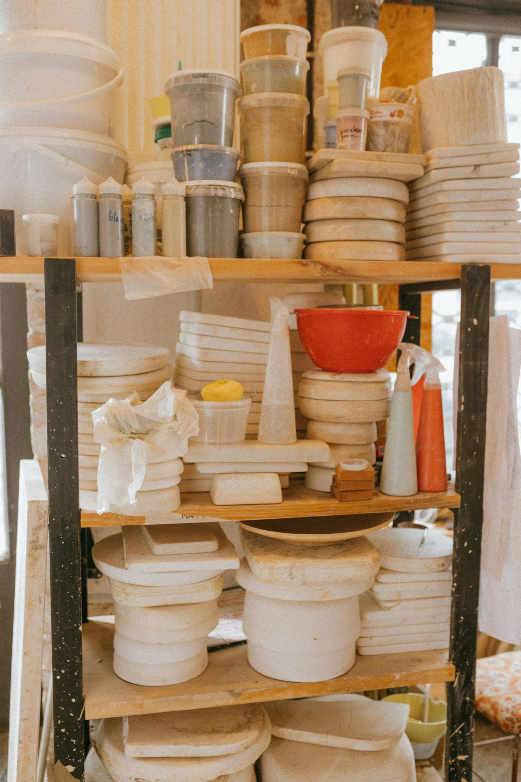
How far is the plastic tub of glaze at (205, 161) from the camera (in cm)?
156.8
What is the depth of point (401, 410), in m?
1.677
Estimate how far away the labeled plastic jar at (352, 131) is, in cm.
161.3
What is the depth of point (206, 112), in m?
1.561
